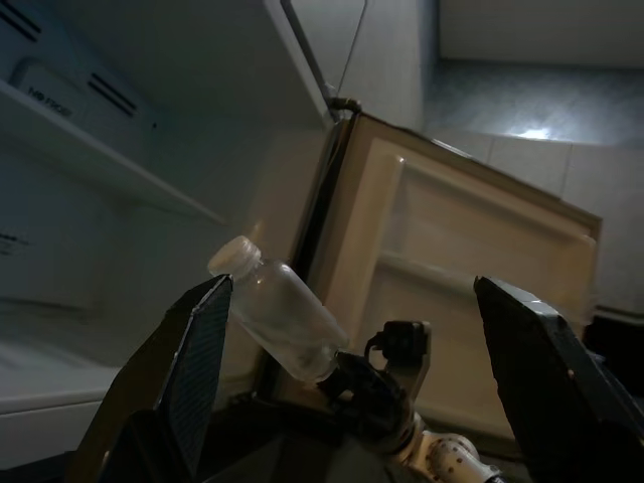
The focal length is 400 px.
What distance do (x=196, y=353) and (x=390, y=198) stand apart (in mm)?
504

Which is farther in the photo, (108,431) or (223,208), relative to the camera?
(223,208)

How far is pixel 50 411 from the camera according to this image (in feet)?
0.88

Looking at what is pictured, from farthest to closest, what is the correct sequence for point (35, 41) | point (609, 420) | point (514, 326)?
point (35, 41) > point (514, 326) > point (609, 420)

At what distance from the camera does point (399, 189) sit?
1.910 ft

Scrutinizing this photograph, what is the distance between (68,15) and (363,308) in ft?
1.69

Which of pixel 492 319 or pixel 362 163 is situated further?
pixel 362 163

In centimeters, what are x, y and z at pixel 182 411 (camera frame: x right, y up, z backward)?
(-2.5, -3.0, -7.1)

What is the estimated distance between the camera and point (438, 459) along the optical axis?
426 mm

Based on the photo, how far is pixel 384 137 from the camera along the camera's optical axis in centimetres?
58.1

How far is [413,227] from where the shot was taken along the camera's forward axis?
597 mm

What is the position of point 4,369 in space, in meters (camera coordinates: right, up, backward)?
(-0.243, -0.098, -0.304)

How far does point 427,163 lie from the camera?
594mm

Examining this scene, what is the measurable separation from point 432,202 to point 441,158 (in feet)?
0.22

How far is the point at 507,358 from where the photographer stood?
88 mm

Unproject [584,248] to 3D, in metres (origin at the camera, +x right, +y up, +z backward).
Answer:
(0.420, -0.010, -0.644)

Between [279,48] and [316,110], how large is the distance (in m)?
0.12

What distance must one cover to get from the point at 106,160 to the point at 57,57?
21.4cm

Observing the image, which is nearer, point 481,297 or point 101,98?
point 481,297

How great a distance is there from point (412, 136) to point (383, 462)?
448 mm

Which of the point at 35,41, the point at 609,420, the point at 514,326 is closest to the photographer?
the point at 609,420

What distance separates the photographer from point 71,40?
516mm

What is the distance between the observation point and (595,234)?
2.177 feet
